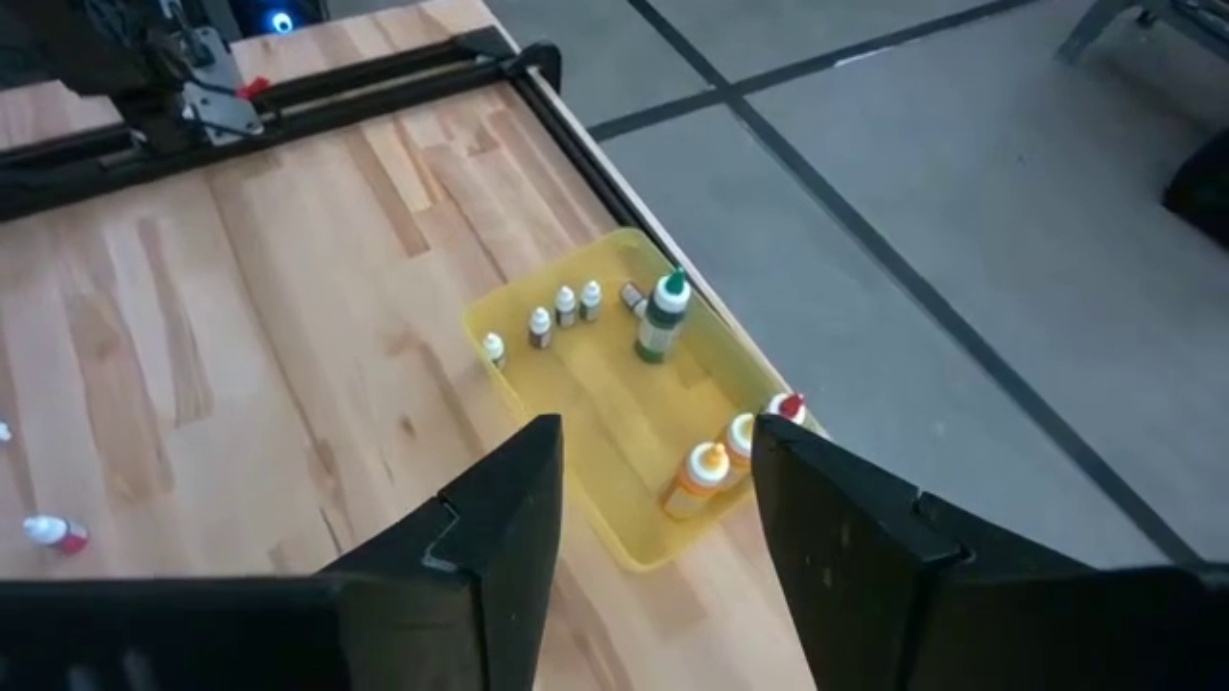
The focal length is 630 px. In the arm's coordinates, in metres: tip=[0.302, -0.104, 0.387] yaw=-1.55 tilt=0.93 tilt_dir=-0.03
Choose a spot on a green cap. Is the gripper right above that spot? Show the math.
Green cap: at (676, 281)
Where the gripper would land: (589, 666)
Gap right in the picture ~ 0.062 m
Gap up in the picture ~ 0.266 m
Picture right, in the arm's axes = (cos(yaw), sin(yaw)) = (cos(-1.55), sin(-1.55)) = (0.021, -1.000)
Picture up, in the arm's axes = (-sin(yaw), cos(yaw)) = (1.000, 0.021)
Move = gap right * picture right + gap up * picture up = 0.062 * (0.021, -1.000) + 0.266 * (1.000, 0.021) = (0.267, -0.056) m
Target = tip + move = (0.302, -0.104) + (0.267, -0.056) = (0.569, -0.160) m
Distance to move = sqrt(0.267**2 + (-0.056)**2) = 0.273 m
Lined up (within 0.02 m)? 0.273 >= 0.02, so no
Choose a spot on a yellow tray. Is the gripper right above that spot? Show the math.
Yellow tray: at (642, 409)
Where the gripper would land: (589, 666)
Gap right in the picture ~ 0.043 m
Gap up in the picture ~ 0.204 m
Picture right, in the arm's axes = (cos(yaw), sin(yaw)) = (cos(-1.55), sin(-1.55)) = (0.021, -1.000)
Picture up, in the arm's axes = (-sin(yaw), cos(yaw)) = (1.000, 0.021)
Move = gap right * picture right + gap up * picture up = 0.043 * (0.021, -1.000) + 0.204 * (1.000, 0.021) = (0.205, -0.039) m
Target = tip + move = (0.302, -0.104) + (0.205, -0.039) = (0.507, -0.143) m
Distance to move = sqrt(0.205**2 + (-0.039)**2) = 0.209 m
Lined up (within 0.02 m)? 0.209 >= 0.02, so no
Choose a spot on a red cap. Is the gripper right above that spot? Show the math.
Red cap: at (795, 402)
Where the gripper would land: (589, 666)
Gap right in the picture ~ 0.144 m
Gap up in the picture ~ 0.165 m
Picture right, in the arm's axes = (cos(yaw), sin(yaw)) = (cos(-1.55), sin(-1.55)) = (0.021, -1.000)
Picture up, in the arm's axes = (-sin(yaw), cos(yaw)) = (1.000, 0.021)
Move = gap right * picture right + gap up * picture up = 0.144 * (0.021, -1.000) + 0.165 * (1.000, 0.021) = (0.168, -0.141) m
Target = tip + move = (0.302, -0.104) + (0.168, -0.141) = (0.470, -0.245) m
Distance to move = sqrt(0.168**2 + (-0.141)**2) = 0.219 m
Lined up (within 0.02 m)? 0.219 >= 0.02, so no
